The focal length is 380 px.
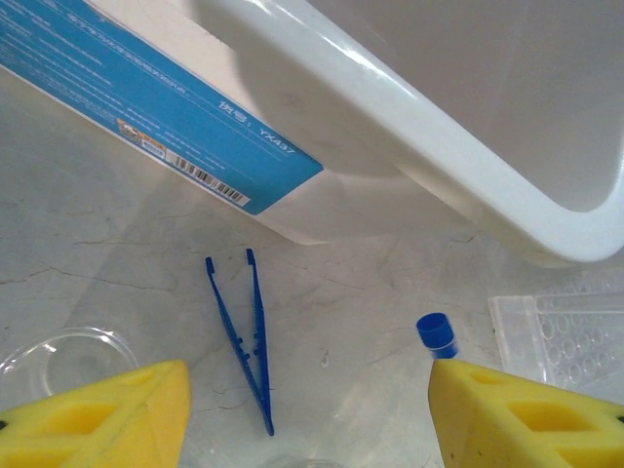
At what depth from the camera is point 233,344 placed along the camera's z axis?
220 mm

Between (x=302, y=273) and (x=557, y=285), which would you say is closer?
(x=302, y=273)

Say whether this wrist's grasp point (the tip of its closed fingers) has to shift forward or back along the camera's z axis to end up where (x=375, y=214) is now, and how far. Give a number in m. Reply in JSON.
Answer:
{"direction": "forward", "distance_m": 0.055}

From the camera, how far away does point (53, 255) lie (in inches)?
7.61

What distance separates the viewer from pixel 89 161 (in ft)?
0.679

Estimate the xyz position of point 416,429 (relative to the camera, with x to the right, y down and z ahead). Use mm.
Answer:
(76, 134, 261)

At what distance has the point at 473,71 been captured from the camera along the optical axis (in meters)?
0.204

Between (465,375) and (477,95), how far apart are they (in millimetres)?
155

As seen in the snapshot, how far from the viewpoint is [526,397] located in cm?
7.0

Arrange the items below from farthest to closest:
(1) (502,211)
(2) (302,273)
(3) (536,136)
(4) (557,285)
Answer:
(4) (557,285)
(2) (302,273)
(3) (536,136)
(1) (502,211)

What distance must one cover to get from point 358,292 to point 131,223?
0.149 meters

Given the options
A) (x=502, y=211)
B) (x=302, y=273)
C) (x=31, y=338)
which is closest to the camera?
(x=502, y=211)

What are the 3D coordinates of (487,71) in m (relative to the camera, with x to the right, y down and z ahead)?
(0.091, -0.082, 0.190)

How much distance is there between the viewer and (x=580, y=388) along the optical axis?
13.09 inches

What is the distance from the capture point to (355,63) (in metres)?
0.073

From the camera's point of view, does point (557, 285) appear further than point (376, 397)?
Yes

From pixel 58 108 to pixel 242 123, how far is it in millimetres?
140

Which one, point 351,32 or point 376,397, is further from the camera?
point 351,32

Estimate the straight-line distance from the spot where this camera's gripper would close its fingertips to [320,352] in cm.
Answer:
15.5

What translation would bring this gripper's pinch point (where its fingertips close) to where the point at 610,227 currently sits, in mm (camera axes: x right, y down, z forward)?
(77, -37, 4)

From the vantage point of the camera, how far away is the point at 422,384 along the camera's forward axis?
0.269 metres

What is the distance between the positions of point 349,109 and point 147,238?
170mm

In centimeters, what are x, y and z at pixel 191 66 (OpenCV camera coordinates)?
(-3.3, -4.8, 10.8)

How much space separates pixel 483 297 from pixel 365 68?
0.916 ft

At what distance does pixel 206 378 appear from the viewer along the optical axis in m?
0.213

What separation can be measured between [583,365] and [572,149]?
0.307 meters

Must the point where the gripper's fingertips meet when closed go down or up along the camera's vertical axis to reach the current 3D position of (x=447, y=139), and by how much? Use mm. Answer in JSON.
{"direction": "up", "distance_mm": 55}
